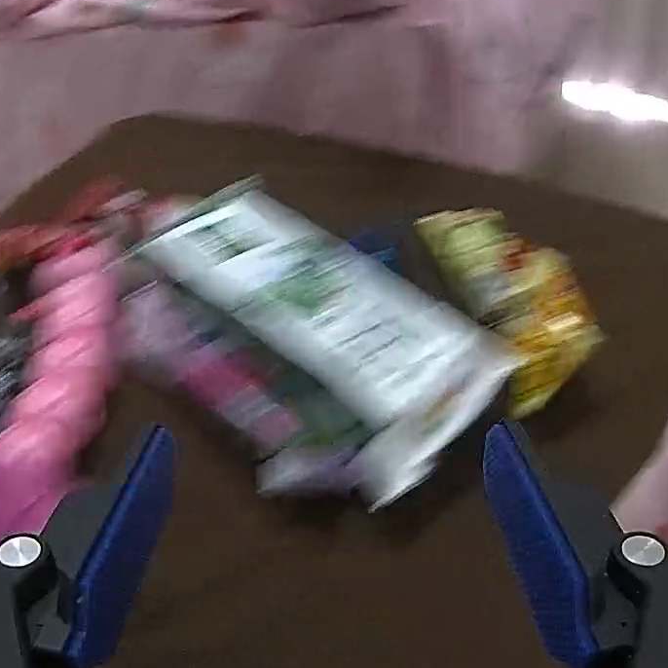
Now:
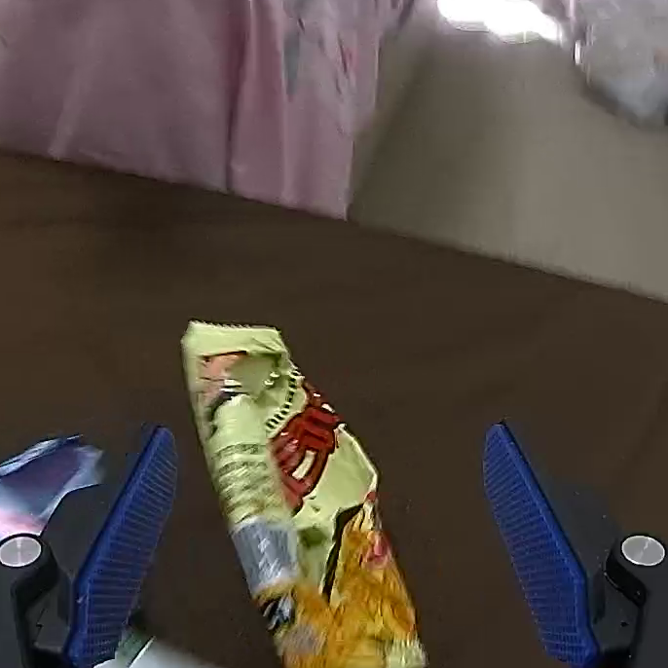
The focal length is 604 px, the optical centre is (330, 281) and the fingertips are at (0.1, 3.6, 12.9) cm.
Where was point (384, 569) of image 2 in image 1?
[575, 294]
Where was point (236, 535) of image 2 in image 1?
[477, 280]
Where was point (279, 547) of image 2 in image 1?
[505, 284]
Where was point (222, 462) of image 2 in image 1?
[461, 250]
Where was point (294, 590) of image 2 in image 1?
[516, 299]
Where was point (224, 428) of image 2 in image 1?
[464, 236]
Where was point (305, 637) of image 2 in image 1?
[525, 319]
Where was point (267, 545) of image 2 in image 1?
[497, 283]
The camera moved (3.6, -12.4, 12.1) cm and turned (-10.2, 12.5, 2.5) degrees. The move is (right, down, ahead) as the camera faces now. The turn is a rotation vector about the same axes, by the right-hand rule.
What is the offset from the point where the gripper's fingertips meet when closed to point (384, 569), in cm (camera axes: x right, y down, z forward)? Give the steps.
Same point in image 1: (575, 294)
Lens distortion: noticeable, but triangulation still works here
Corrected for the turn = (575, 294) rotated by (10.2, -12.5, -2.5) degrees = (432, 180)
Parallax in y = 180 - 569 = -389 px
Pixels from centre = 180 - 281 = -101 px
Depth = (focal length × move down - pixels from centre × move ahead) / parallax = (604 × (-12.4) - (-101) × 12.1) / (-389) = (-7489.6 - (-1222.1)) / (-389) = -6267.5 / (-389) = 16.1 cm
Right of the camera ≈ 1.5 cm
Down from the camera ≈ 8.4 cm
From the fingertips = (right, down, depth) - fingertips = (1.5, 8.4, 16.1) - (0.1, 3.6, 12.9) = (1.4, 4.8, 3.2) cm
Would the fingertips close on that exact spot? no
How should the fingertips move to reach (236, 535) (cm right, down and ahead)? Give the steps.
Same point in image 1: (477, 280)
Lens distortion: noticeable, but triangulation still works here
Corrected for the turn = (477, 280) rotated by (10.2, -12.5, -2.5) degrees = (341, 169)
Parallax in y = 169 - 535 = -366 px
Pixels from centre = 169 - 281 = -112 px
Depth = (focal length × move down - pixels from centre × move ahead) / parallax = (604 × (-12.4) - (-112) × 12.1) / (-366) = (-7489.6 - (-1355.2)) / (-366) = -6134.4 / (-366) = 16.8 cm
Right of the camera ≈ -2.8 cm
Down from the camera ≈ 7.5 cm
From the fingertips = (right, down, depth) - fingertips = (-2.8, 7.5, 16.8) - (0.1, 3.6, 12.9) = (-2.9, 3.9, 3.9) cm
Would the fingertips close on that exact spot? no
